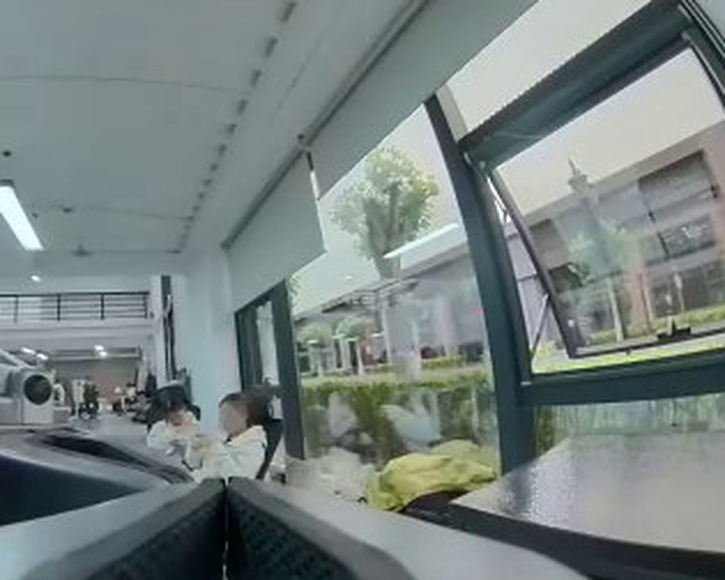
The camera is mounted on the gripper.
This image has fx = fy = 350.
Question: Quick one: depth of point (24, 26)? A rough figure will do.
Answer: Looks like 0.9m.

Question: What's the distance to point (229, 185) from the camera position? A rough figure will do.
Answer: I'd estimate 2.5m.

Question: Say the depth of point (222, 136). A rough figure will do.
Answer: 2.2m, roughly.

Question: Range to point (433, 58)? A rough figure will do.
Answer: About 1.3m.

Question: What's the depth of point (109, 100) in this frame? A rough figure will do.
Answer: It's 1.5m away.

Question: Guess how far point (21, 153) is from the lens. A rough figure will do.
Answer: Estimated at 1.5m.

